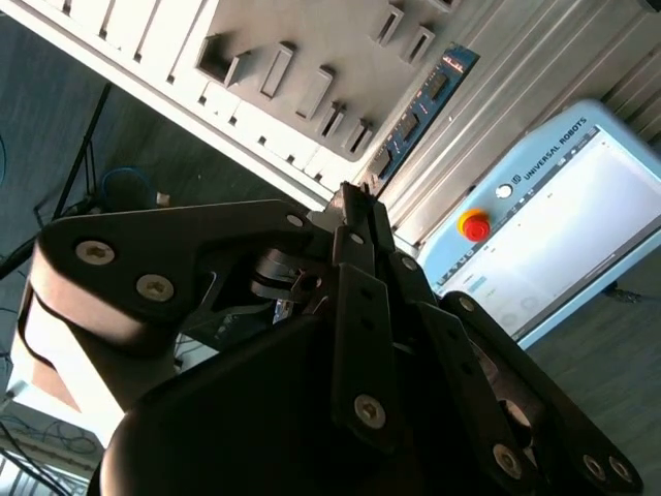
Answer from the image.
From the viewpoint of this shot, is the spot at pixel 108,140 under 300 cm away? yes
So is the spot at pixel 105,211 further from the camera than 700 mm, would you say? yes
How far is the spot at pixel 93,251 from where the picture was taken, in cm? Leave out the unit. 7.7
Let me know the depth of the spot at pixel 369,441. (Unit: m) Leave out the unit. 0.063
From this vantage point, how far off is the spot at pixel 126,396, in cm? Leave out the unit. 6.7
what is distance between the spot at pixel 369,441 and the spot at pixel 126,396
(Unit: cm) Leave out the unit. 4.0
